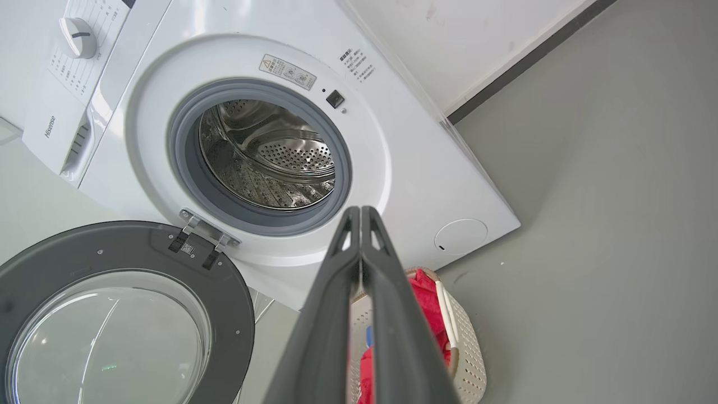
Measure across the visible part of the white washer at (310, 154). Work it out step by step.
Real size: about 82.0 cm
Edge pixels: (66, 19), (478, 247)
Apparent size = sqrt((478 - 66)^2 + (247 - 19)^2) = 471 px
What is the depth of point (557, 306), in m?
0.477
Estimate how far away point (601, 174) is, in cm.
55.4
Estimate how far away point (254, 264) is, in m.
0.672
